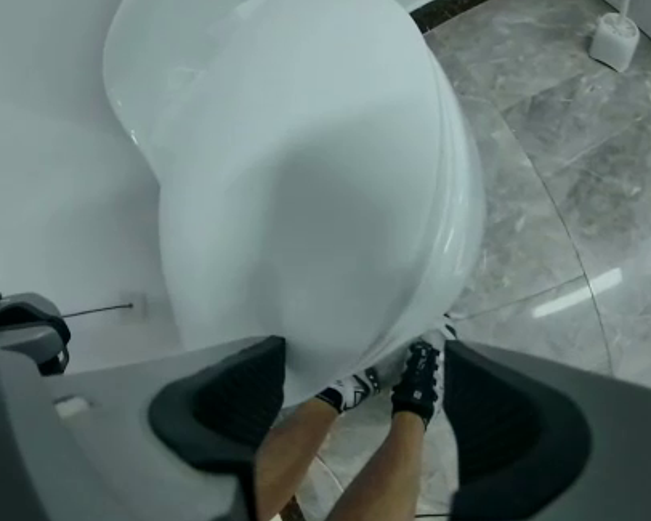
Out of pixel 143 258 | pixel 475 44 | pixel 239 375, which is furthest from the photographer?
pixel 143 258

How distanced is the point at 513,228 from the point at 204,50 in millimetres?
655

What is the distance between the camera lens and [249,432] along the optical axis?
0.076 meters

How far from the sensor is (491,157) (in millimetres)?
421

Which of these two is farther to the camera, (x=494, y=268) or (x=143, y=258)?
(x=143, y=258)

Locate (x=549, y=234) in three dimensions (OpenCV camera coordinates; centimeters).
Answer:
(43.2, -3.5, 35.3)

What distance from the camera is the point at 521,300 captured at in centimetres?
38.9

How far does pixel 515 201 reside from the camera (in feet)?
1.289

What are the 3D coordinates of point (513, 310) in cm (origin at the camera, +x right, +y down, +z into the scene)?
(36.8, 11.2, 39.8)

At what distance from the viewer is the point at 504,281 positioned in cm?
41.0

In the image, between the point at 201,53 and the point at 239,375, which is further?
the point at 201,53

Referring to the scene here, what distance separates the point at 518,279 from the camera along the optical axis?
15.43 inches

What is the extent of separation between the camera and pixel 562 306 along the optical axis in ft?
1.113

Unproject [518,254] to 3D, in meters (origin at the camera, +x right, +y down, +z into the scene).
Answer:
(0.379, -0.001, 0.391)

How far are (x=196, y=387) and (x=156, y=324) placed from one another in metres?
0.832

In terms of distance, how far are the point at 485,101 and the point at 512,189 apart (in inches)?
9.37

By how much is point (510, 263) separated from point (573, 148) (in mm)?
287

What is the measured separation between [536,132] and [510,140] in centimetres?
6.2

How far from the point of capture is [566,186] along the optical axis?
1.067ft

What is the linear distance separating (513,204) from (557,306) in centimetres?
22.6

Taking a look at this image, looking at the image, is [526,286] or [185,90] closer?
[185,90]

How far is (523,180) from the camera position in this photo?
1.247 feet

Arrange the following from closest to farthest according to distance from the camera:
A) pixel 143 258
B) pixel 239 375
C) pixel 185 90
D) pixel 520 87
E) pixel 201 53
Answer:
pixel 239 375 → pixel 201 53 → pixel 185 90 → pixel 520 87 → pixel 143 258
